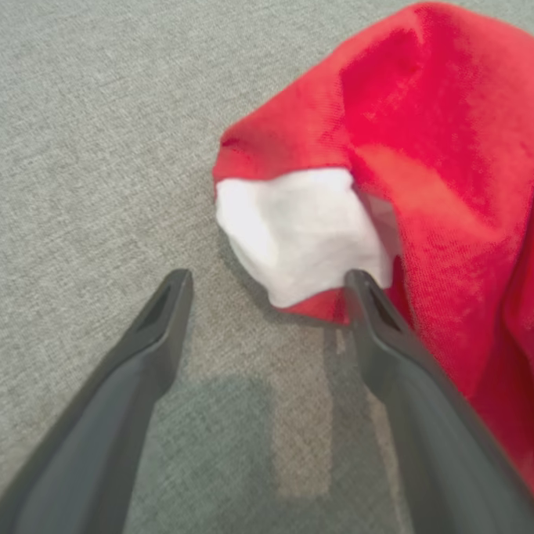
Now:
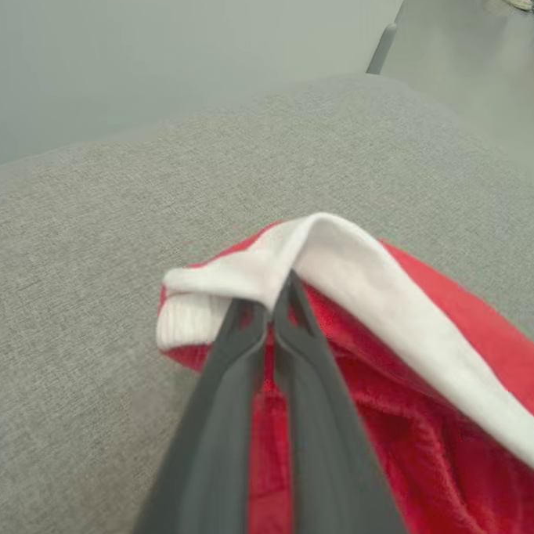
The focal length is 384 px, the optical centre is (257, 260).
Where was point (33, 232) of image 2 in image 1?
[106, 27]
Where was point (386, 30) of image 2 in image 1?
out of view
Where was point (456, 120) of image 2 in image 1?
out of view
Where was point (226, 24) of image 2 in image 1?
out of view
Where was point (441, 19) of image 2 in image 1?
out of view
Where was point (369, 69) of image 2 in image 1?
out of view
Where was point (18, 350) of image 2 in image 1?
[108, 151]
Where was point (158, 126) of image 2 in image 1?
out of view
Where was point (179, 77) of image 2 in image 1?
out of view
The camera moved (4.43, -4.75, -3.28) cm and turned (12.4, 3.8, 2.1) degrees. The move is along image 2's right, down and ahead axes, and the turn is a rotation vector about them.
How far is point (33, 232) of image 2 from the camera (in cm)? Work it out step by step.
Match in image 1: (106, 27)
Lens distortion: small
With the camera's turn undone = (106, 27) rotated by (-12.4, -3.8, -2.1) degrees = (86, 130)
Shift in y = 130 - 232 = -102 px
Pixels from centre = 130 - 260 = -130 px
Depth = (focal length * move down - pixels from centre * move ahead) / shift = (384 * (-4.75) - (-130) * (-3.28)) / (-102) = (-1824 - 426.4) / (-102) = -2250.4 / (-102) = 22.1 cm
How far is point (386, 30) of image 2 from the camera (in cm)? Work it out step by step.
Match in image 1: out of view, so can't triangulate
Estimated depth: about 90.3 cm
